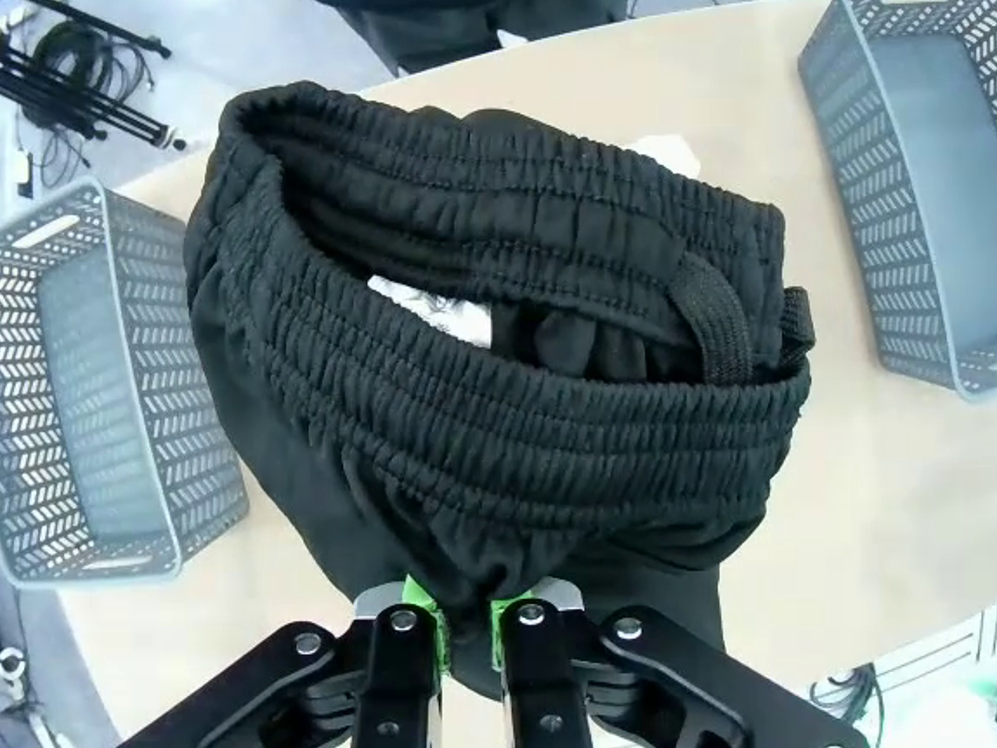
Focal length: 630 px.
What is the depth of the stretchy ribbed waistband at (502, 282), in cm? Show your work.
Actual size: about 7.0 cm
Opposite edges: (461, 511), (531, 127)
Size in the image = sqrt((531 - 461)^2 + (511 - 127)^2) = 390 px
Distance = focal length * actual size / size in the image = 630 * 7.0 / 390 = 11.3 cm
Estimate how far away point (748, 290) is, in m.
0.116
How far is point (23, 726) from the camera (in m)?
1.663
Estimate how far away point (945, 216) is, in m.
0.415
